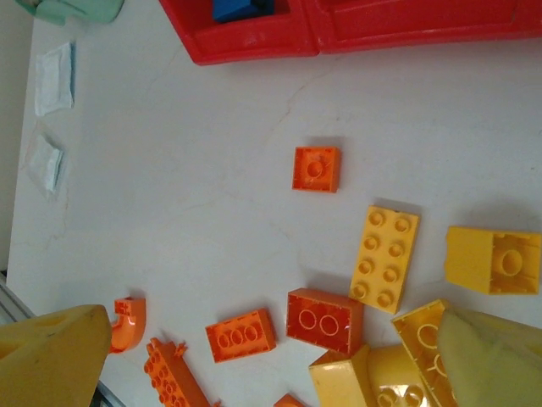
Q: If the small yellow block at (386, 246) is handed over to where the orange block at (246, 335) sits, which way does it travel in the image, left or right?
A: Left.
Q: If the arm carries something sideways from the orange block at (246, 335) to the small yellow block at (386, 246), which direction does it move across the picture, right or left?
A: Right.
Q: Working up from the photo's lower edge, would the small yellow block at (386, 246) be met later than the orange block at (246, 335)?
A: Yes.
